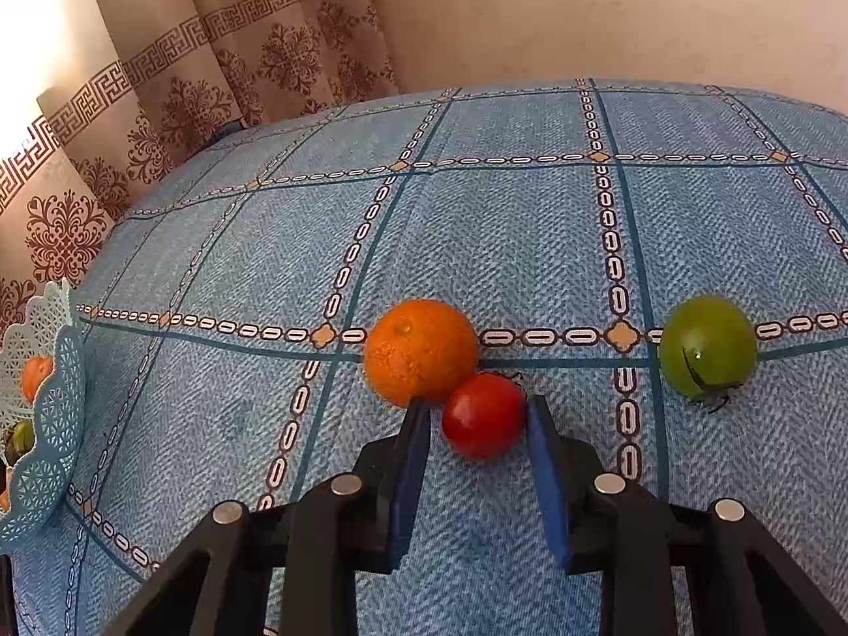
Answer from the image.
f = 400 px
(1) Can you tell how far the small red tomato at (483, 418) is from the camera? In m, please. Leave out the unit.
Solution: 0.112
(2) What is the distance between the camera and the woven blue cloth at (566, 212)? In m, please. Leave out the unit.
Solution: 0.188
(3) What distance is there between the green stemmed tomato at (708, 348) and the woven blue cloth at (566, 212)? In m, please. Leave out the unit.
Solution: 0.104
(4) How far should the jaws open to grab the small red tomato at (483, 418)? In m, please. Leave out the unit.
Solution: 0.024
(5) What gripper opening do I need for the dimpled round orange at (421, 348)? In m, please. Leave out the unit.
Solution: 0.038
